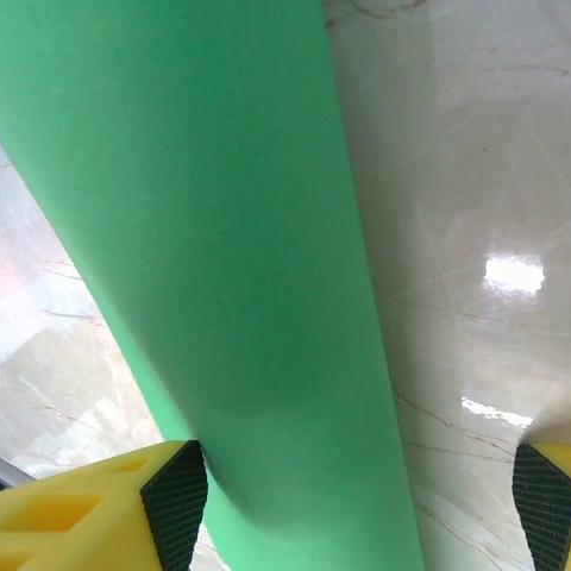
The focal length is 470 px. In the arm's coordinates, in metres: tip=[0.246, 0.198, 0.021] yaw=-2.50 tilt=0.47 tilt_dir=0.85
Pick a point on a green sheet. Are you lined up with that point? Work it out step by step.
Green sheet: at (170, 131)
Going straight down, the gripper lands at: (361, 463)
Gap right in the picture ≈ -0.017 m
Gap up in the picture ≈ 0.066 m
Picture right, in the arm's axes = (cos(yaw), sin(yaw)) = (cos(-2.50), sin(-2.50)) = (-0.801, -0.598)
Picture up, in the arm's axes = (-sin(yaw), cos(yaw)) = (0.598, -0.801)
Move = gap right * picture right + gap up * picture up = -0.017 * (-0.801, -0.598) + 0.066 * (0.598, -0.801) = (0.053, -0.043) m
Target = tip + move = (0.246, 0.198) + (0.053, -0.043) = (0.299, 0.155) m
Distance to move = sqrt(0.053^2 + (-0.043)^2) = 0.068 m
Lined up (within 0.02 m)? 0.068 >= 0.02, so no
